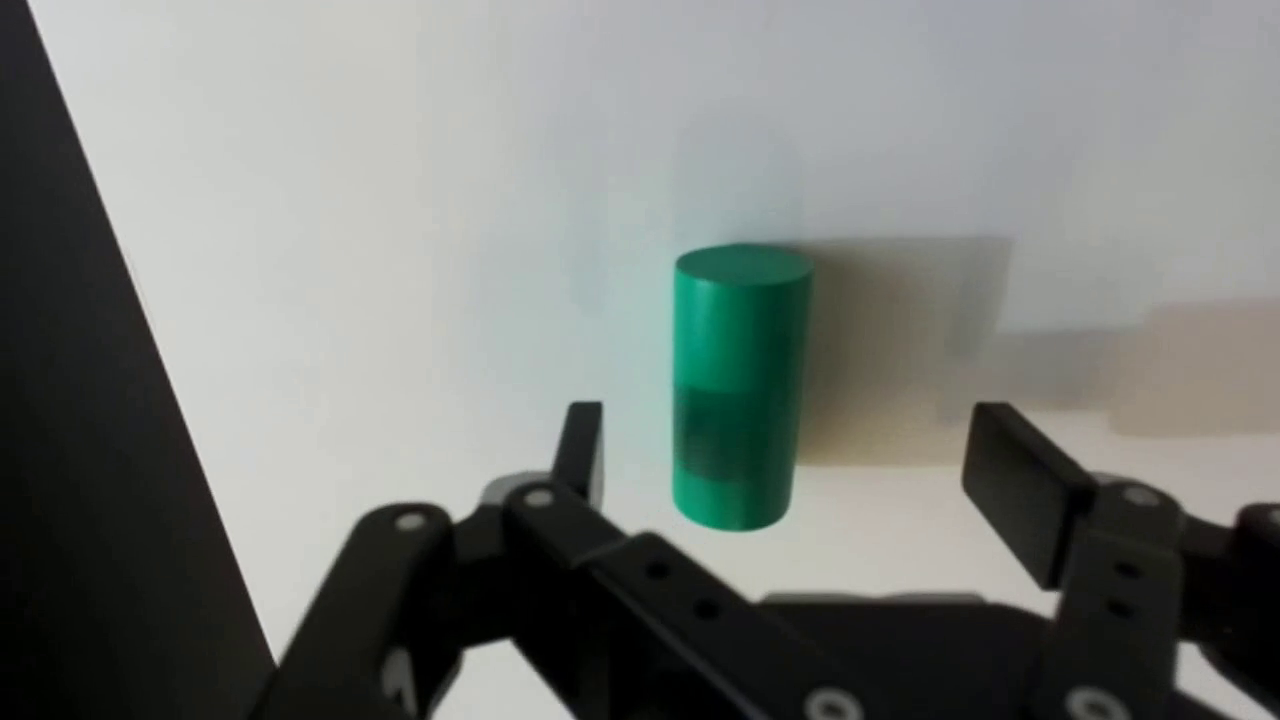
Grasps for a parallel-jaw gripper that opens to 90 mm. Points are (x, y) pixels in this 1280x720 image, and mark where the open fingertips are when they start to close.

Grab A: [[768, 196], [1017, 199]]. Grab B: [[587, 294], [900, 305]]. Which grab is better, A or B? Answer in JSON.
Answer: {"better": "B", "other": "slips"}

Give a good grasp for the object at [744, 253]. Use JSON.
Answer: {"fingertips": [[630, 363], [845, 372]]}

